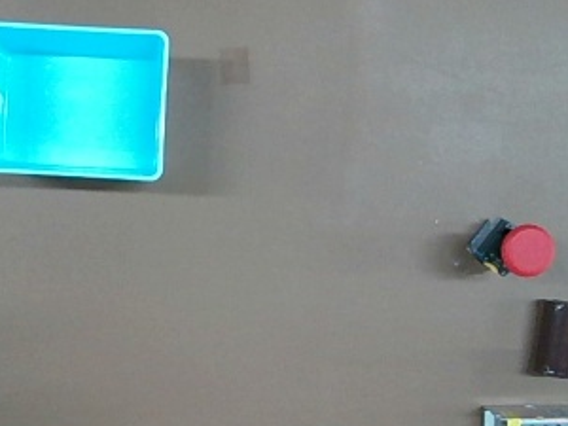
At what distance from the camera does the point at (336, 355) appear?
Options: 19.8 cm | 35.0 cm | 11.2 cm | 61.7 cm
61.7 cm

Along the viewing direction, how far away is the cyan box near (65, 99)?
Options: 58.4 cm | 121.2 cm
58.4 cm

Is the point at (510, 48) more than 200 cm from where the picture was taken?
Options: No | Yes
No

Is the point at (27, 368) more distant from the camera than 100 cm?
Options: No | Yes
No

Determine the distance from the point at (195, 188) to the cyan box near (65, 99).
Options: 38.2 cm | 12.8 cm | 22.2 cm | 7.4 cm
12.8 cm

The point at (114, 114) — depth?
Options: 58.9 cm | 111.9 cm
58.9 cm

